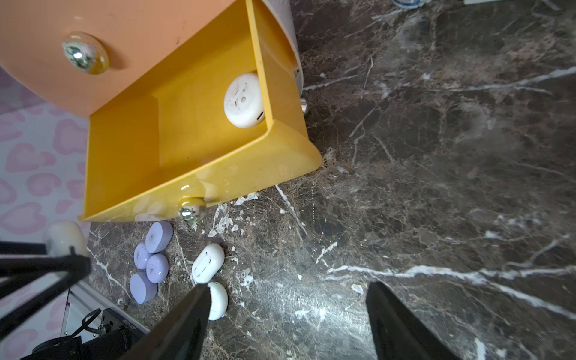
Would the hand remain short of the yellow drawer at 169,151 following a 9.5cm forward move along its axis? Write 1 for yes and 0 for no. 1
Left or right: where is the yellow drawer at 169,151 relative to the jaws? Left, that's it.
